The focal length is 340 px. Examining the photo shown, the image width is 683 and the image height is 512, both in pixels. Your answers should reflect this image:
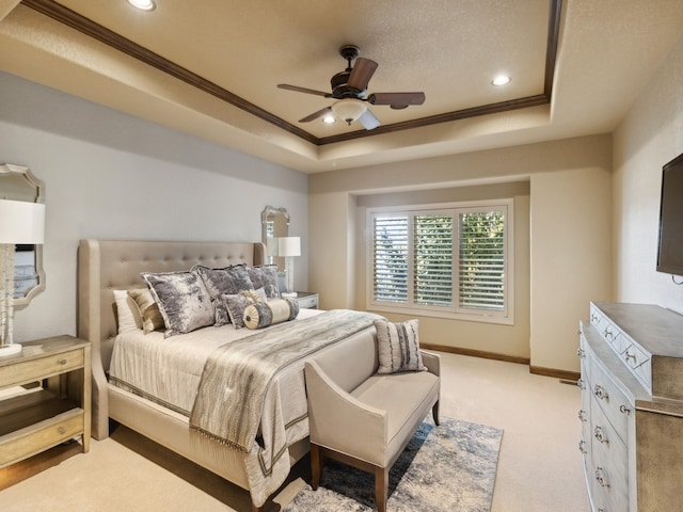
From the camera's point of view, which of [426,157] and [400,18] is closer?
[400,18]

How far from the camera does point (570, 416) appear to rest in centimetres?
302

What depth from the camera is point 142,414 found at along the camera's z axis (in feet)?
7.88

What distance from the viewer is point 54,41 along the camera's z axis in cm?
220

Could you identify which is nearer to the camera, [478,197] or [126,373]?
[126,373]

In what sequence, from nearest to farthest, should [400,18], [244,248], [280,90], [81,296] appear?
[400,18] → [81,296] → [280,90] → [244,248]

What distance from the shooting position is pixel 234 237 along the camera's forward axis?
4184 millimetres

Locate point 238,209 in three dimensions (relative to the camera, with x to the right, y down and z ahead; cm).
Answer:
(-128, -58, 423)

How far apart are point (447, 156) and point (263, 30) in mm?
2851

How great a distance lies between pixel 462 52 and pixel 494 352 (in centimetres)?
363

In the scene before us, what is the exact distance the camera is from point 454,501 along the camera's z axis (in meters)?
1.98

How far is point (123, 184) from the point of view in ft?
10.1

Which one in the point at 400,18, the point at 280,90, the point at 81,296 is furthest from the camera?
the point at 280,90

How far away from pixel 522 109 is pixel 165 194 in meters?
3.72

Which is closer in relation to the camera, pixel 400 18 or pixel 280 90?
pixel 400 18

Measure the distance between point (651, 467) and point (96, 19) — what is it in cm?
367

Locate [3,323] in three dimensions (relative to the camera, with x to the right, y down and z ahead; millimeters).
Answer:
(-2243, 450, 2266)

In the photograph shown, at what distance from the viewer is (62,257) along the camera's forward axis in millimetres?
2693

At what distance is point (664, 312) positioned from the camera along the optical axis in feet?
6.57

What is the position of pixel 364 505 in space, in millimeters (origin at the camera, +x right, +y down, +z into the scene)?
(132, 1434, 1963)

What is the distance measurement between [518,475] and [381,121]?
3.60 meters

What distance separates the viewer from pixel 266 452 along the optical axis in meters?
1.80

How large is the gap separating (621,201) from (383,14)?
2792 mm
